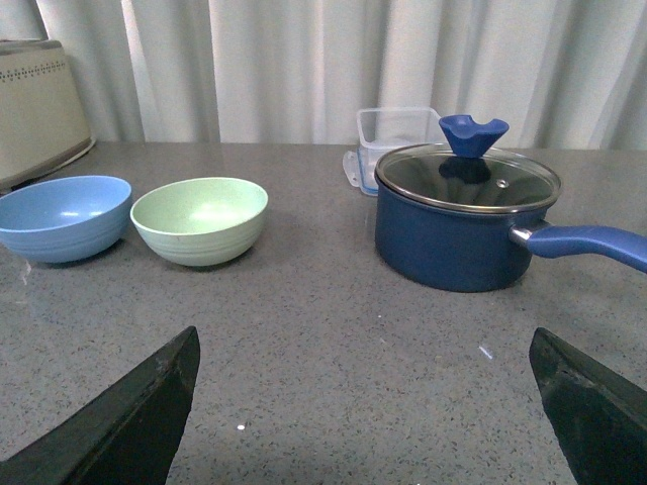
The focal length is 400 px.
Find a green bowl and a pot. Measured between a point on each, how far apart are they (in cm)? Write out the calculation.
Green bowl: at (196, 221), depth ≈ 45.7 cm
Pot: at (461, 226), depth ≈ 32.8 cm
Offset across the image ≈ 25.7 cm
Depth offset = 45.7 - 32.8 = 12.9 cm
Total distance = √(offset across the image² + depth offset²) = √(25.7² + 12.9²) = 28.8 cm
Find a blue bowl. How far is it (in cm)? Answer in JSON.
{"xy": [41, 217], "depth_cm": 44.1}
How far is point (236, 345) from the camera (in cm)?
31.2
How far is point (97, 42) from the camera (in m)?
0.704
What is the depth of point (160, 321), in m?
0.334
